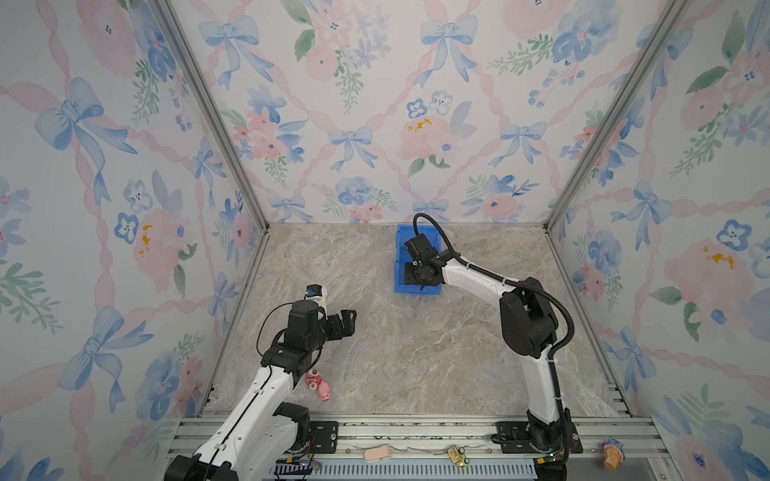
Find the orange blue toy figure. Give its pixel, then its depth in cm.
(614, 451), 71.1 cm
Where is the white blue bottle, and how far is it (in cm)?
(315, 292), 74.2 cm
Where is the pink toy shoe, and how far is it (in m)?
(313, 379), 0.806 m
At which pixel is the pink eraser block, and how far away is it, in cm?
(374, 453), 71.4 cm
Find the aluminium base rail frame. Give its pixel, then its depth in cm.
(372, 447), 73.0 cm
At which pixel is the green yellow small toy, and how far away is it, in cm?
(457, 454), 71.1 cm
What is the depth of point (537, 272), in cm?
107.7
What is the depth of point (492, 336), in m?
0.928
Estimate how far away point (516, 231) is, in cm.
120.7
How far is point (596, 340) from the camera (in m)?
0.968
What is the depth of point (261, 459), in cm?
52.7
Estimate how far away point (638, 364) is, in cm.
82.0
